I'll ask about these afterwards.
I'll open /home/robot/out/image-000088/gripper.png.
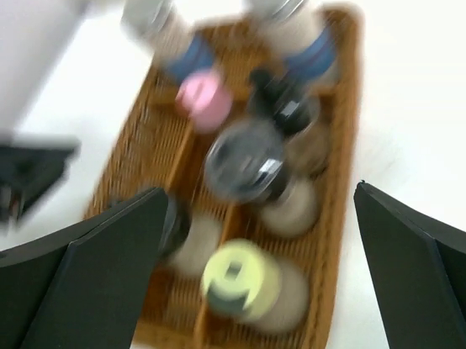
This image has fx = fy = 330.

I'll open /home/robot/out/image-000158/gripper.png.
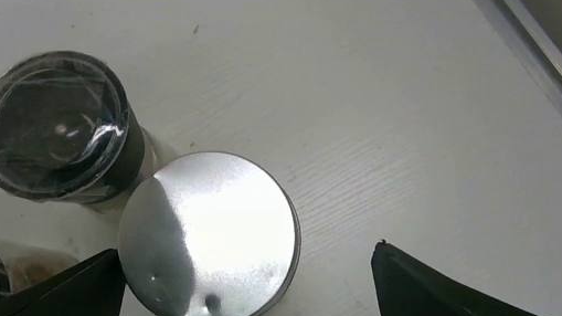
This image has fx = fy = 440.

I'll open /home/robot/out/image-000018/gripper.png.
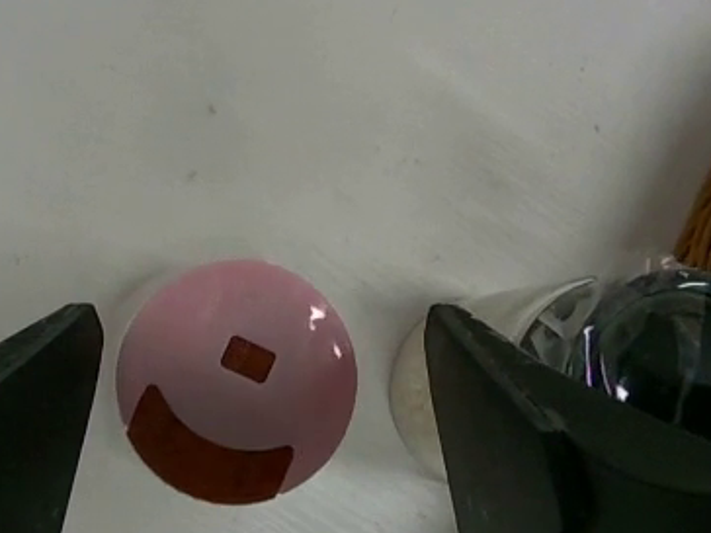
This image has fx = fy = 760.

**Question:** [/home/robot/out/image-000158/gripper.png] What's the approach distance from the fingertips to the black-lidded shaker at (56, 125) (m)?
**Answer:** Roughly 0.053 m ahead of the tips.

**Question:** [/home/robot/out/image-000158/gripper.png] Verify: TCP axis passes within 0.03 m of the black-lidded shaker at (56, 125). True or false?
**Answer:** false

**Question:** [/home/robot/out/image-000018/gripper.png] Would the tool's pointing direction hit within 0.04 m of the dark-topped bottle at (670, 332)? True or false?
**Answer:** false

